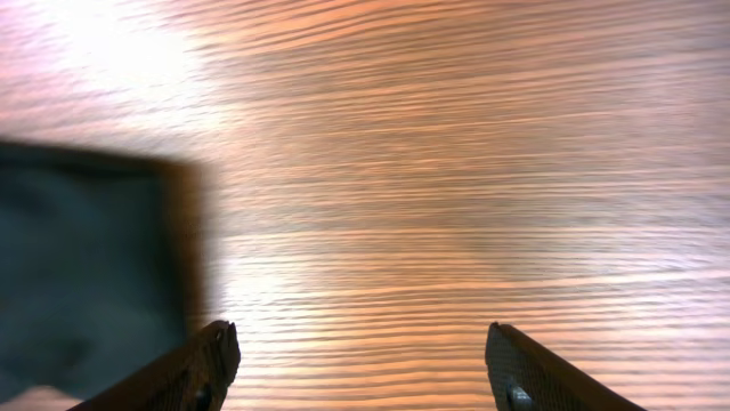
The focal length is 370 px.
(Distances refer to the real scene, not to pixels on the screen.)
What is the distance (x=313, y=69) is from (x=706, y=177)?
6.75 inches

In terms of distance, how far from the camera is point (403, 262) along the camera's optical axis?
184 mm

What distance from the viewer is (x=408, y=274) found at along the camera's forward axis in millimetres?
186

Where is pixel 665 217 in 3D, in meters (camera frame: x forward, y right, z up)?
(0.161, 0.133, -0.006)

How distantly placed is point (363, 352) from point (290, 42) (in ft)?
0.53

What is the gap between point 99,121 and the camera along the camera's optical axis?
0.589ft

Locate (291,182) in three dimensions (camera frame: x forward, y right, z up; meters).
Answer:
(0.177, -0.034, 0.010)

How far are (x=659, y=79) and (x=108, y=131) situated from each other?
245 mm

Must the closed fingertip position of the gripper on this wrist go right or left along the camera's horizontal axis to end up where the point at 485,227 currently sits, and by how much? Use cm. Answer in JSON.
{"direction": "right", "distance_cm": 5.8}

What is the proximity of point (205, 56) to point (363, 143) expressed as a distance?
79 millimetres

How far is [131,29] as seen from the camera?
0.16 metres

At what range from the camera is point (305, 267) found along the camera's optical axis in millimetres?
192

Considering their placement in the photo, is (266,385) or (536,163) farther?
(266,385)

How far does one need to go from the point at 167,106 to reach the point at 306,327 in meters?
0.13

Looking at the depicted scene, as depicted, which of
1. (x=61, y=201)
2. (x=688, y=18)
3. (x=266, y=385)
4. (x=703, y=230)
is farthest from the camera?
(x=266, y=385)

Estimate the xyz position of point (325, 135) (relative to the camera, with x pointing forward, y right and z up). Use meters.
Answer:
(0.168, -0.016, 0.031)

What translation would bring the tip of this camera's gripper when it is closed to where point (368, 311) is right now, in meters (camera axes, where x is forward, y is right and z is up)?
(0.102, 0.004, -0.022)

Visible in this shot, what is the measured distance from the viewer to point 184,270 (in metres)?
0.20

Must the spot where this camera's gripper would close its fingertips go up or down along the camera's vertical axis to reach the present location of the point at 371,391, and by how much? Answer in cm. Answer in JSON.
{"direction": "down", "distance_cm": 7.4}

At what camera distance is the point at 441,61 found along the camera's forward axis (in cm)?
15.1

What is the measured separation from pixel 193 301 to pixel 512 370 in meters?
0.18

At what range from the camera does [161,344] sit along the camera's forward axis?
22.4 cm

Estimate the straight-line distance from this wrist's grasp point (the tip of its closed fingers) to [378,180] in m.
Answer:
0.09

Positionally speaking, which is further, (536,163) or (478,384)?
(478,384)

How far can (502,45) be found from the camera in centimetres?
14.7

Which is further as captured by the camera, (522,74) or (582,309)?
(582,309)

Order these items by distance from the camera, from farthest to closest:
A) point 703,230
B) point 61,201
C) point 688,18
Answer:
point 61,201
point 703,230
point 688,18
